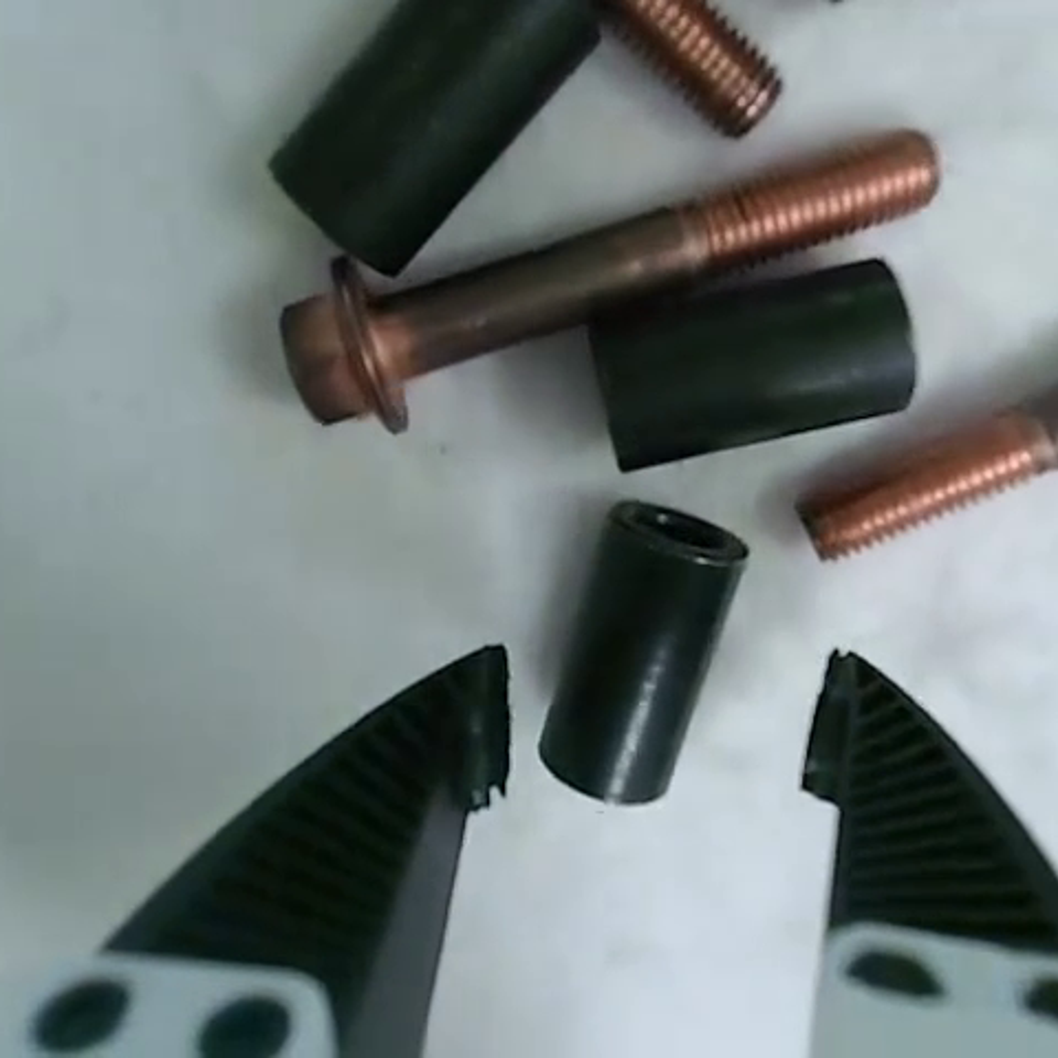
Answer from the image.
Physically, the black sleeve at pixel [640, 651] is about 39 millimeters in length.
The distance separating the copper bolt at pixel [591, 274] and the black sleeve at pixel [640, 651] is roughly 47 millimeters.
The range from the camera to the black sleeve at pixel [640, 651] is 126 millimeters.
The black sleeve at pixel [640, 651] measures 18 millimeters across.
